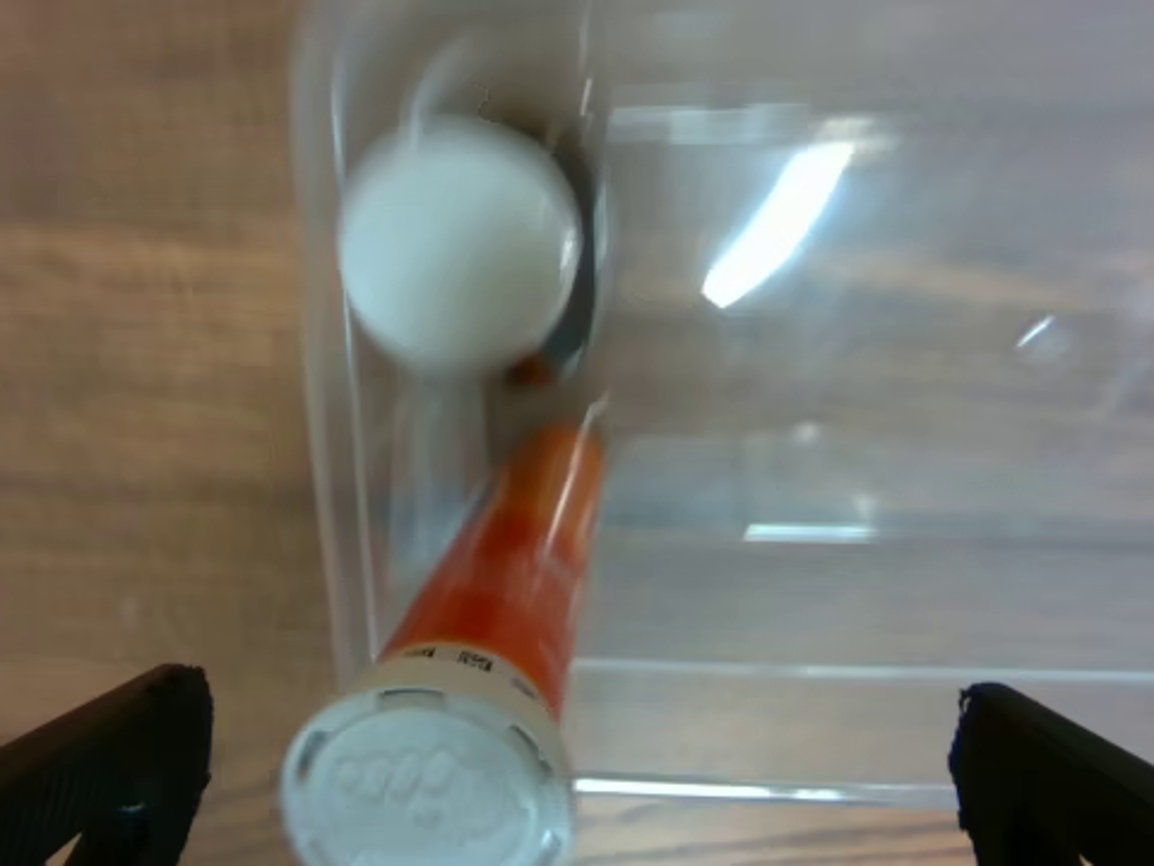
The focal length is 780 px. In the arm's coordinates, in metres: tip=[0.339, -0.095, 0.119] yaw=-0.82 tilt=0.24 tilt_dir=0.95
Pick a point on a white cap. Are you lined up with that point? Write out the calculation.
White cap: at (424, 773)
Where the gripper would land: (572, 711)
Gap right in the image: about -0.015 m
Gap up in the image: about 0.000 m
Image right, in the arm's axes = (cos(yaw), sin(yaw)) = (cos(-0.82), sin(-0.82)) = (0.682, -0.731)
Image up, in the arm's axes = (-sin(yaw), cos(yaw)) = (0.731, 0.682)
Move = gap right * image right + gap up * image up = -0.015 * (0.682, -0.731) + 0.000 * (0.731, 0.682) = (-0.010, 0.011) m
Goal = tip + move = (0.339, -0.095) + (-0.010, 0.011) = (0.329, -0.084) m
Length of the move = sqrt((-0.010)^2 + 0.011^2) = 0.015 m
Lined up (within 0.02 m)? 0.015 < 0.02, so yes
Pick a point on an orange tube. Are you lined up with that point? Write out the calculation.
Orange tube: at (498, 602)
Where the gripper would land: (572, 711)
Gap right in the image: about -0.012 m
Gap up in the image: about 0.005 m
Image right, in the arm's axes = (cos(yaw), sin(yaw)) = (cos(-0.82), sin(-0.82)) = (0.682, -0.731)
Image up, in the arm's axes = (-sin(yaw), cos(yaw)) = (0.731, 0.682)
Move = gap right * image right + gap up * image up = -0.012 * (0.682, -0.731) + 0.005 * (0.731, 0.682) = (-0.005, 0.012) m
Goal = tip + move = (0.339, -0.095) + (-0.005, 0.012) = (0.334, -0.083) m
Length of the move = sqrt((-0.005)^2 + 0.012^2) = 0.013 m
Lined up (within 0.02 m)? 0.013 < 0.02, so yes
